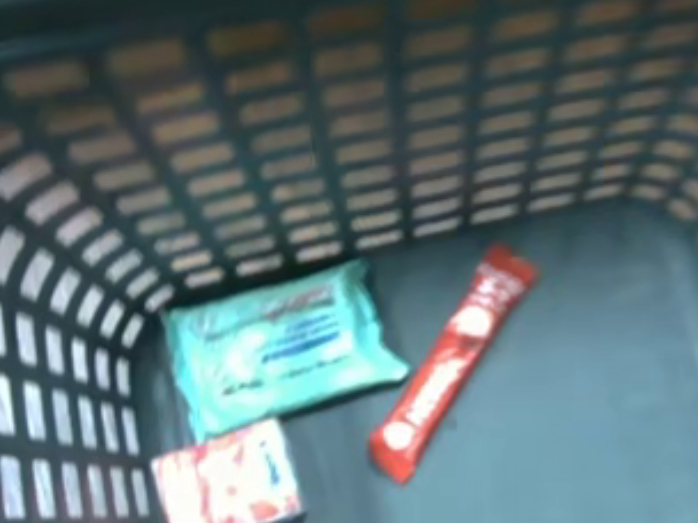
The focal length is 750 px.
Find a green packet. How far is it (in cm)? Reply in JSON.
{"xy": [276, 347], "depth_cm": 43.5}
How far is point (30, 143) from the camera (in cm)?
28.7
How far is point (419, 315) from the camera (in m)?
0.468
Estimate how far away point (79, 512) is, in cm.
35.0
